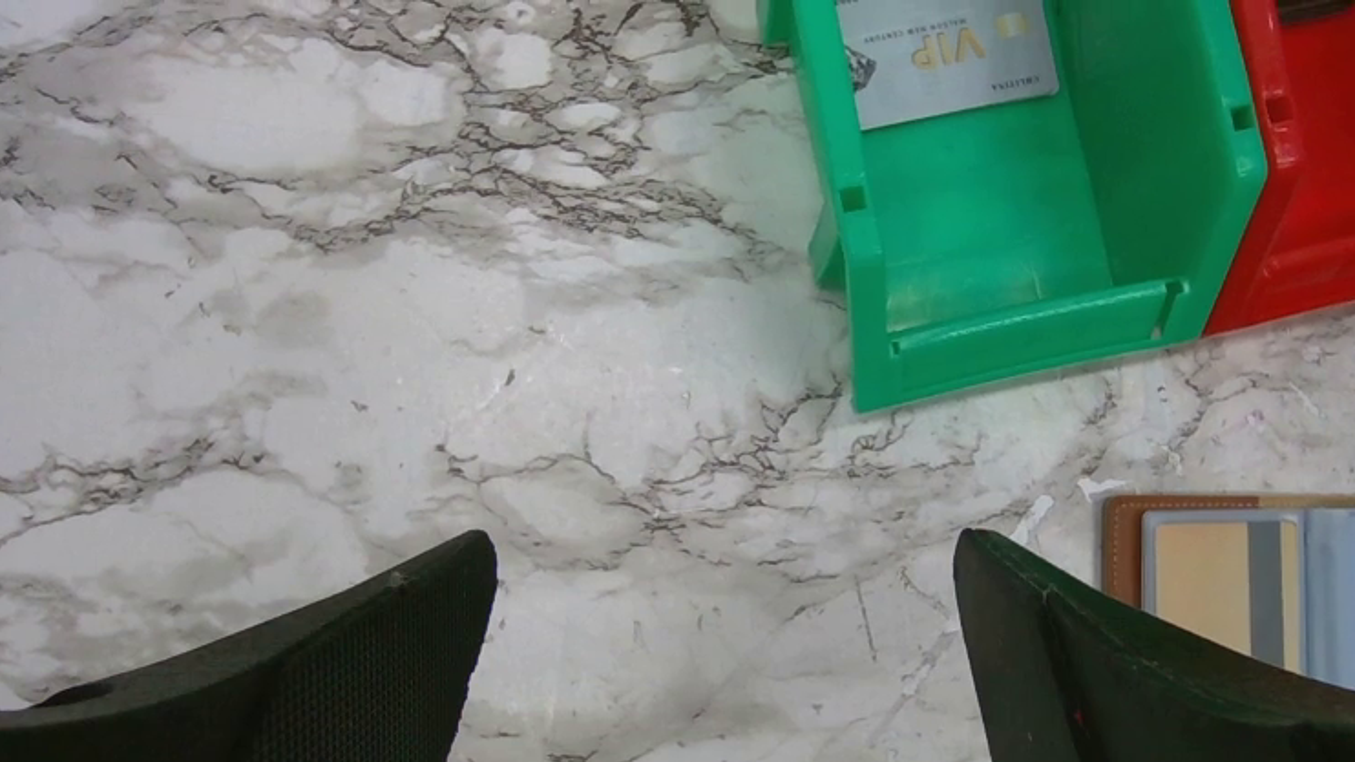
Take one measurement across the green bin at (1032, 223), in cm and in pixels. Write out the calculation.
Actual size ≈ 12.3 cm
Edges: (825, 203), (1253, 113)
Size in the image = √((1253 − 825)² + (203 − 113)²) = 437 px
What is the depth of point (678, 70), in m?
0.292
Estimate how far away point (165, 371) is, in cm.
28.4
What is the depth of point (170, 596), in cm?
28.3
